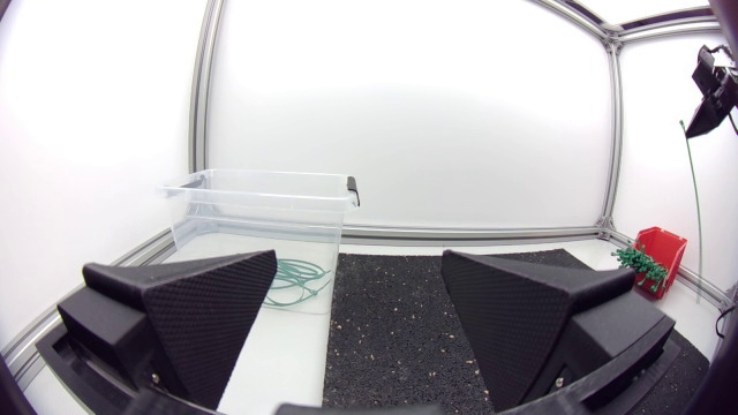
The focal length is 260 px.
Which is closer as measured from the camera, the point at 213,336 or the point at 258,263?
the point at 213,336

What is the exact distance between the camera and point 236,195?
277 mm

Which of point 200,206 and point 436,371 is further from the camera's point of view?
point 200,206

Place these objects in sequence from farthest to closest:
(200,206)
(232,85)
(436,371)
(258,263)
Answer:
(232,85)
(200,206)
(436,371)
(258,263)

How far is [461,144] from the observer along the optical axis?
2.014 feet

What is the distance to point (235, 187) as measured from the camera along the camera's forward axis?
446 mm

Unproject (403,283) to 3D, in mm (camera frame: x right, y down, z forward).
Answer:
(76, 160, 415)

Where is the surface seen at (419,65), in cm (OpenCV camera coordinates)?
(14.8, -29.7, 57.1)

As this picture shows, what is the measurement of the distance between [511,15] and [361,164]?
2.060 feet

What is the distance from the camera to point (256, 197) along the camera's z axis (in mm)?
278

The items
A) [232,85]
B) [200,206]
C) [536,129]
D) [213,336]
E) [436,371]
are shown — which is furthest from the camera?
[536,129]

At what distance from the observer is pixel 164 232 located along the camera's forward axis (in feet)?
1.464

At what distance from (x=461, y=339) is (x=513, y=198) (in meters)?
0.511

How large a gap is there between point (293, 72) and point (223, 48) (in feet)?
0.705

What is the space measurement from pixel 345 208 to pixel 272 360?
19.8 centimetres

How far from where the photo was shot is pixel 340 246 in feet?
1.925

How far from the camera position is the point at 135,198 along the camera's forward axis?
14.27 inches

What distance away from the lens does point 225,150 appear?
597 mm

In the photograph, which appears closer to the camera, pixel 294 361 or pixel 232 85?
pixel 294 361

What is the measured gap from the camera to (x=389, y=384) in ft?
0.682

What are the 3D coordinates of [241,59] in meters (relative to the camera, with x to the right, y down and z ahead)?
(-0.292, -0.322, 0.553)

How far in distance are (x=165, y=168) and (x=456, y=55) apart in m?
0.738

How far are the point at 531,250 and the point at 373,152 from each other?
50.2 cm
